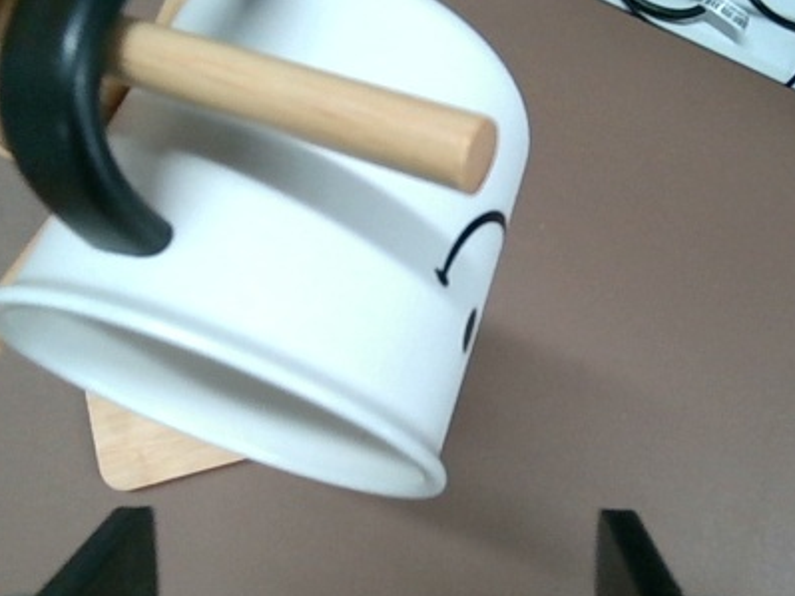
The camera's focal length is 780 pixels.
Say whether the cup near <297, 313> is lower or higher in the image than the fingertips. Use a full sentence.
In the image, the cup near <297, 313> appears higher than the fingertips.
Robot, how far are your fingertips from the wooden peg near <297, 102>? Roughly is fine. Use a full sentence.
From the fingertips, the distance to the wooden peg near <297, 102> comes to 11 cm.
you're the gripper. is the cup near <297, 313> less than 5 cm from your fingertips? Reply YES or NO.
NO
